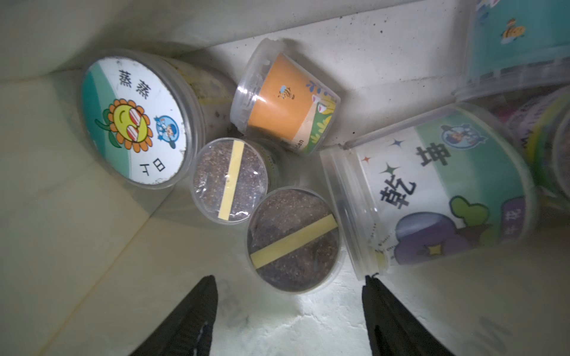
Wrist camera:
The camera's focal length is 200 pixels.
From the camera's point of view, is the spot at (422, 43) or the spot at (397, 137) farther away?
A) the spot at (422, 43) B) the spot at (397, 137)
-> A
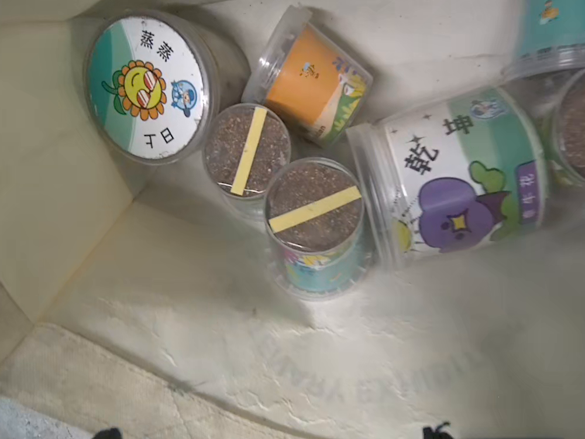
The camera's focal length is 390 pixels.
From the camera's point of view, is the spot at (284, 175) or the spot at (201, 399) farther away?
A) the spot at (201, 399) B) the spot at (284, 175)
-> B
